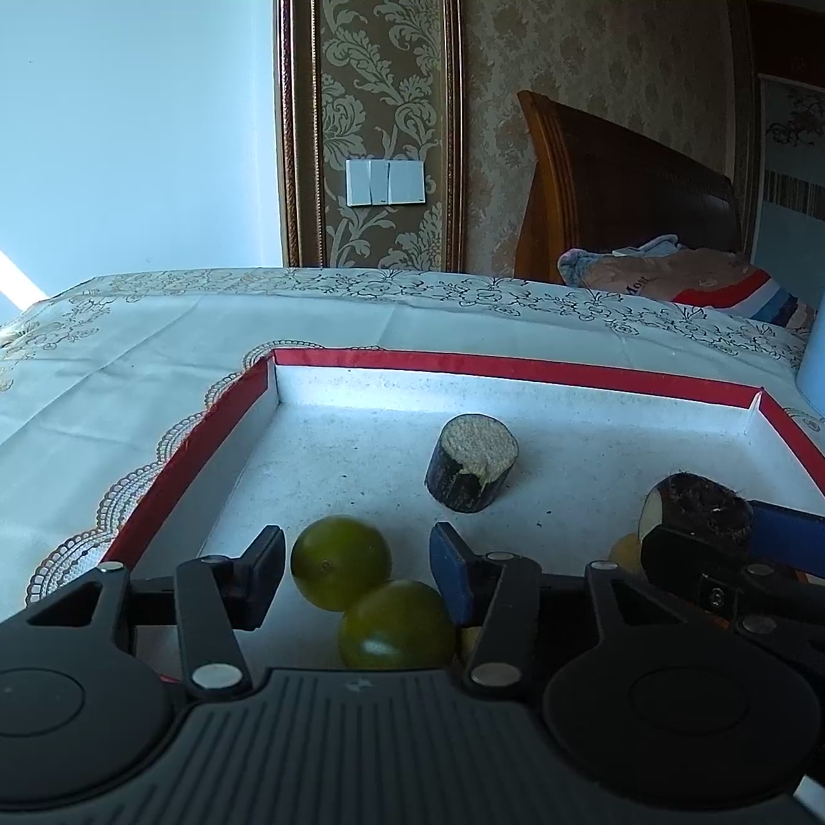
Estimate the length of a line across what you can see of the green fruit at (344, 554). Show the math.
True size ~ 3.2 cm
Opposite edges: (298, 588), (377, 531)
Apparent size = sqrt((377 - 298)**2 + (588 - 531)**2) = 97 px
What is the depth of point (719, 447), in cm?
22.7
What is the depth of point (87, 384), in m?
0.317
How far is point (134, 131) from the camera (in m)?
0.626
